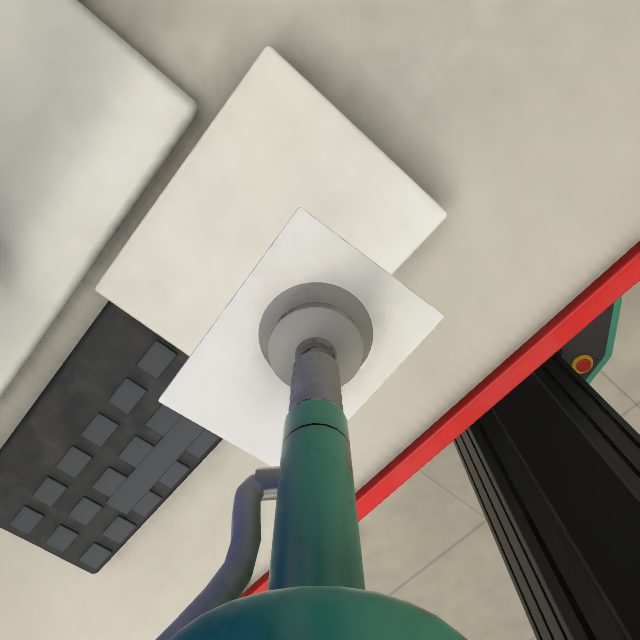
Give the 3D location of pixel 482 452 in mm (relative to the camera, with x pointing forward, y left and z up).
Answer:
(809, -272, -222)

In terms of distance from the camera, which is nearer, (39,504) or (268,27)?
(268,27)

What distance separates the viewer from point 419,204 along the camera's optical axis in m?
0.41

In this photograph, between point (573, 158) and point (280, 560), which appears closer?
point (280, 560)

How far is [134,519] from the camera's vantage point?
56.6 centimetres

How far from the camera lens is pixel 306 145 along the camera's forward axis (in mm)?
393

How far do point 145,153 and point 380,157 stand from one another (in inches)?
7.81

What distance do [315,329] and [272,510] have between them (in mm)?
485

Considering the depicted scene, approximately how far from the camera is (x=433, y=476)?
1556mm

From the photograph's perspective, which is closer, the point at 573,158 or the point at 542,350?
the point at 573,158

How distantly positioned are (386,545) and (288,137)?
1606mm

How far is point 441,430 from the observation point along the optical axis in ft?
1.74

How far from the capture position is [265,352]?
190 mm

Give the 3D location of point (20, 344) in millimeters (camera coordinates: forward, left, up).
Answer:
(479, 297, -24)

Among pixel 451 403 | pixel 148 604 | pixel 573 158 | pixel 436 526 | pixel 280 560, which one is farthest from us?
pixel 436 526

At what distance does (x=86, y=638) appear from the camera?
684 millimetres

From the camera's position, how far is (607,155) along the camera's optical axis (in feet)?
1.42

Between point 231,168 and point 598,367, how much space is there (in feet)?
3.42

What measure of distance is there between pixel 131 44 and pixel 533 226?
386mm

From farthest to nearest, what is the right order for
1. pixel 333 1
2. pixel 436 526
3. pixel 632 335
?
pixel 436 526, pixel 632 335, pixel 333 1

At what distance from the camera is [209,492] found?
58.1 centimetres

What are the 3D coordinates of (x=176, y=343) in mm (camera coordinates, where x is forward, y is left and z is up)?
(462, 137, -23)

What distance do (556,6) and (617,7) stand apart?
0.162 feet
